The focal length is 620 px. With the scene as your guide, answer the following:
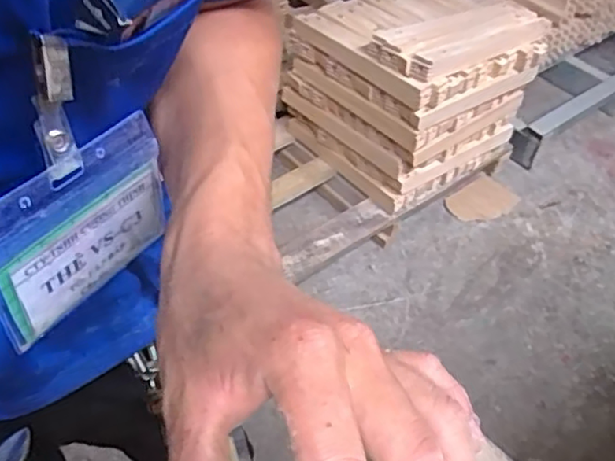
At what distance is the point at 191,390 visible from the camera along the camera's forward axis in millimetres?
205

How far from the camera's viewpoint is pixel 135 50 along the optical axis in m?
0.260

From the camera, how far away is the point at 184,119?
12.55 inches

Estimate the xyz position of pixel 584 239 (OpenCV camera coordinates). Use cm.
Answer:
(76.7, 2.6, 169.9)

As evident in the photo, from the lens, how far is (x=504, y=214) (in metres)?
1.758

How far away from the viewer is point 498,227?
172.3 cm

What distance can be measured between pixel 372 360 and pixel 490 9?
5.258 feet

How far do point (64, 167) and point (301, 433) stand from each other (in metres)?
0.157

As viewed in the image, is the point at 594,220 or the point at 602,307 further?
the point at 594,220

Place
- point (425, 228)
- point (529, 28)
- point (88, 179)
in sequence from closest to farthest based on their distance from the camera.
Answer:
1. point (88, 179)
2. point (529, 28)
3. point (425, 228)

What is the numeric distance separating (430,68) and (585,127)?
104.8 centimetres

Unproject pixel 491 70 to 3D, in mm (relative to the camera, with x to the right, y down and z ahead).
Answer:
(444, -384, 1500)

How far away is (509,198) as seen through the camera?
1.794 meters

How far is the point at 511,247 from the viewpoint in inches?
65.60

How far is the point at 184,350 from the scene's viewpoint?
8.36 inches

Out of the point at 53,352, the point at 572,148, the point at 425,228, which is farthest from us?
the point at 572,148

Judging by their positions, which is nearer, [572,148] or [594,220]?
[594,220]

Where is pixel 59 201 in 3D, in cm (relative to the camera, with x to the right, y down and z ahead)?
(-10.6, -1.2, 27.0)

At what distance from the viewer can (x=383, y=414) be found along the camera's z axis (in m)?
0.196

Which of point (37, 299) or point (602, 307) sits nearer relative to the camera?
point (37, 299)

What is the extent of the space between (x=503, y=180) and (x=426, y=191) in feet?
1.282

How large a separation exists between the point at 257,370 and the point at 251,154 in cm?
13.3

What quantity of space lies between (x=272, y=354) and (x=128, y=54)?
14.2cm
